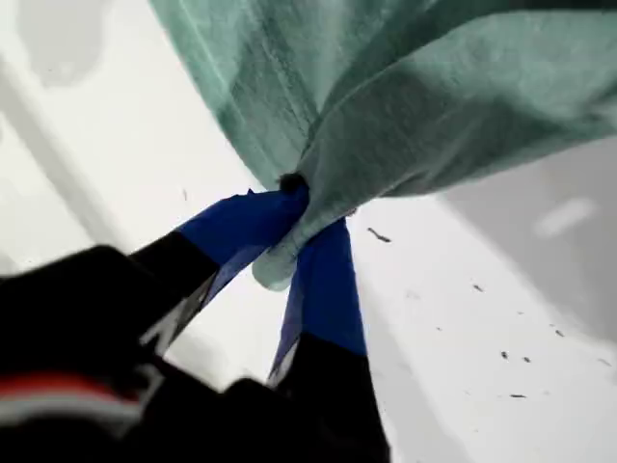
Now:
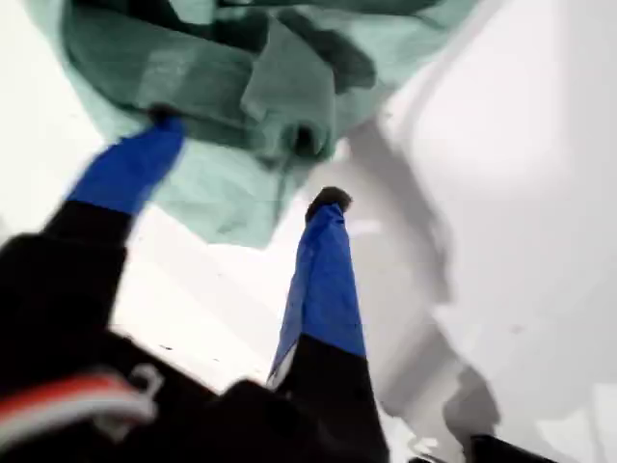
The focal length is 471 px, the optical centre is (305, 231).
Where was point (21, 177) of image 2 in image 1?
out of view
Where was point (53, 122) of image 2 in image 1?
out of view
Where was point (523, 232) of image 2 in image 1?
out of view
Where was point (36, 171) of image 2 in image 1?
out of view
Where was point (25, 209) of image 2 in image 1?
out of view
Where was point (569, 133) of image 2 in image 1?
out of view
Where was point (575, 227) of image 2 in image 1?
out of view
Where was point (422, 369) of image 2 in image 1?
out of view
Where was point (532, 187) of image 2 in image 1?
out of view
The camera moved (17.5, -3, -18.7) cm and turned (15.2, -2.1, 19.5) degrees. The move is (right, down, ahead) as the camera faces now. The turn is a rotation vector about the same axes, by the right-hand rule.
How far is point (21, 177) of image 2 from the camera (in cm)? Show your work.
Match in image 1: out of view, so can't triangulate
Depth by eye ≈ 32.3 cm
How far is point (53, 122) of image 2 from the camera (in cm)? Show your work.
Match in image 1: out of view, so can't triangulate
Depth by eye ≈ 28.9 cm
